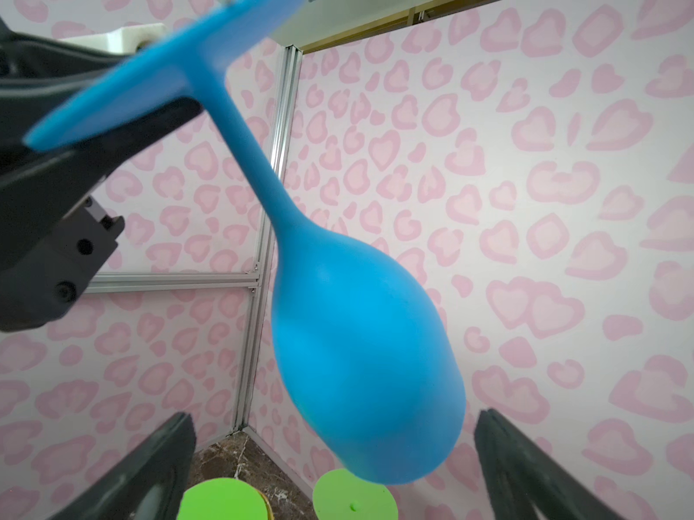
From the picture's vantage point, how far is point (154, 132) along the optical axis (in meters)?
0.08

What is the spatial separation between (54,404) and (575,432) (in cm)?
85.2

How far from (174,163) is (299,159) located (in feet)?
0.94

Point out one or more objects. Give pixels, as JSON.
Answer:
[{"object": "blue wine glass", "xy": [361, 360]}]

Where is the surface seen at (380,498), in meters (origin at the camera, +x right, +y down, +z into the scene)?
(0.029, 0.202, 0.264)

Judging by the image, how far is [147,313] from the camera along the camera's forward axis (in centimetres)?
60.2

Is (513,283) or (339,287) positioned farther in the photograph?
(513,283)

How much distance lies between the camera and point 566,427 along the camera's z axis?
411 mm

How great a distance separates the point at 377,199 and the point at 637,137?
378 millimetres

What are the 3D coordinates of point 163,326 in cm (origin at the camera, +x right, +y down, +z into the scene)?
(-41.2, 14.0, 63.1)

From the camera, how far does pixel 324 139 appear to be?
697 mm

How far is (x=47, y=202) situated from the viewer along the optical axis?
0.08 meters

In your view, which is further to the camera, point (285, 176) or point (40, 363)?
point (285, 176)

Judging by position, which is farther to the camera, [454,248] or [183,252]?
[183,252]

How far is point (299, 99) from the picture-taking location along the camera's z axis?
29.43 inches

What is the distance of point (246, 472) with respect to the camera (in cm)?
65.4

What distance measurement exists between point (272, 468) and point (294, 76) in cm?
90.5

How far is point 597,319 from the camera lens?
15.73 inches
